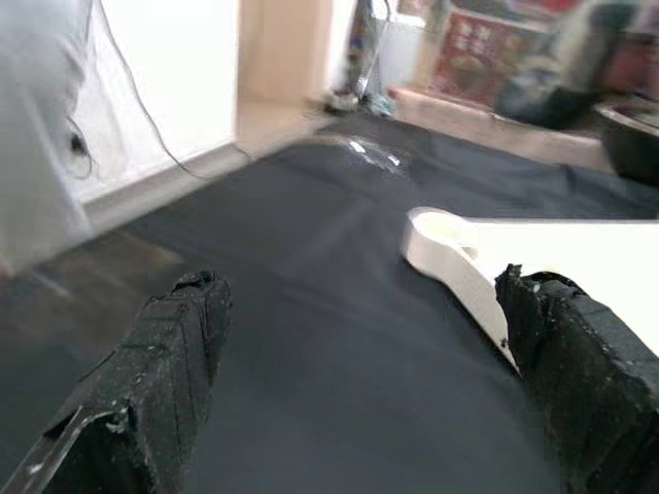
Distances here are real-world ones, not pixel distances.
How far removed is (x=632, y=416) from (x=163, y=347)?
73 mm

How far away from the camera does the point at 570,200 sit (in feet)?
1.660

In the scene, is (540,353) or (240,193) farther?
(240,193)

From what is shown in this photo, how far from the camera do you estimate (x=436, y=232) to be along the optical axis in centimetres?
31.7

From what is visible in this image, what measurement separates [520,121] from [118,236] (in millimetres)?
844

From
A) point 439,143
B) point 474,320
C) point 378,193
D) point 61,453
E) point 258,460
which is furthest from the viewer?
point 439,143

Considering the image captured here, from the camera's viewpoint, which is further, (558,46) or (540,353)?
(558,46)

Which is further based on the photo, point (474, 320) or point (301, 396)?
point (474, 320)

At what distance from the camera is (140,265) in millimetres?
264

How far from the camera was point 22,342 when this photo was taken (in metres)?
0.198

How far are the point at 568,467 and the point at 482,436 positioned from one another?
0.141 metres

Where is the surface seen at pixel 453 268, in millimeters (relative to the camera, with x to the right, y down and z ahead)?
(85, 17, 287)

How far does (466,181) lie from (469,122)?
0.479m

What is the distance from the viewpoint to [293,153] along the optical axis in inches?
18.65

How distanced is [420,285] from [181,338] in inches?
9.67

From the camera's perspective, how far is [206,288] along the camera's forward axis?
9.0 cm

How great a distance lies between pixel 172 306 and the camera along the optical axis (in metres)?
0.080

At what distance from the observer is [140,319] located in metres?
0.075

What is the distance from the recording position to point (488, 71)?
882 millimetres

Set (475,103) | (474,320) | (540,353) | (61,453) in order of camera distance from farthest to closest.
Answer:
1. (475,103)
2. (474,320)
3. (540,353)
4. (61,453)

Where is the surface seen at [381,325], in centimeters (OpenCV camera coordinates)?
(3.1, 5.1, 25.8)

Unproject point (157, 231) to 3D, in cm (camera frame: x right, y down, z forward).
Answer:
(-12.5, -0.9, 29.9)

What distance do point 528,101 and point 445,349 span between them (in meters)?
0.786
